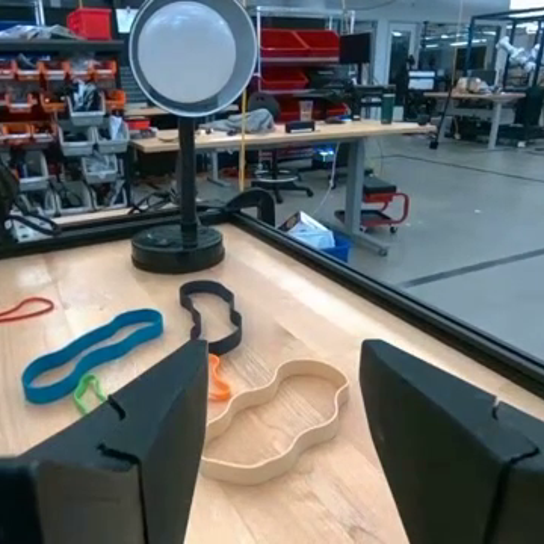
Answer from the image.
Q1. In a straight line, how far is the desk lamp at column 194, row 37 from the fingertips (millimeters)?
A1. The gap between the jaw tips and the desk lamp at column 194, row 37 is about 431 millimeters.

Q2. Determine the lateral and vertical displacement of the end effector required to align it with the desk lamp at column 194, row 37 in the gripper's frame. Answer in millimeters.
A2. To center the desk lamp at column 194, row 37 on the tool axis, the gripper moves 50 millimeters left and 103 millimeters up.

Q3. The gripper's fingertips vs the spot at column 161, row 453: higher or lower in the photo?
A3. The gripper's fingertips are higher in the photo.

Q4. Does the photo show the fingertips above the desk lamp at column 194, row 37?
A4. No.

